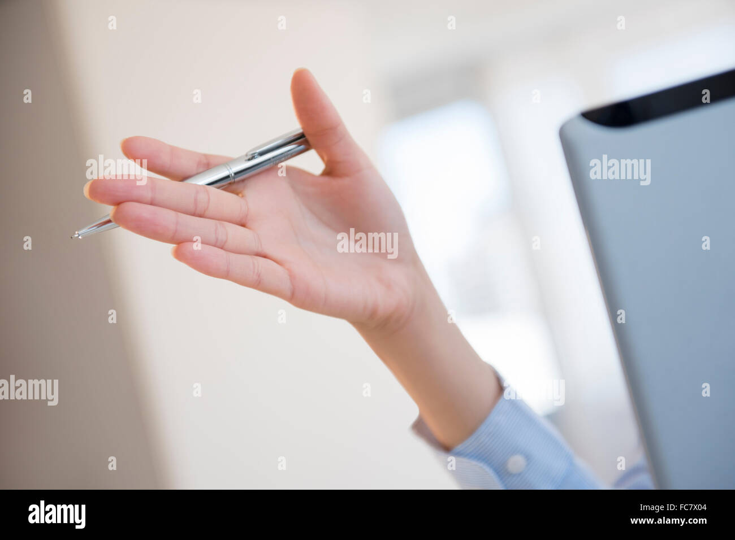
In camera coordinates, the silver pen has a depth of thirty-four centimetres.
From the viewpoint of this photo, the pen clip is thirty-four centimetres away.
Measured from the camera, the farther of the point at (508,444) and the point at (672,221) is the point at (508,444).
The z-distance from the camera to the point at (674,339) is twenty-eight centimetres.
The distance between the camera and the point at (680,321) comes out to twenty-eight centimetres.
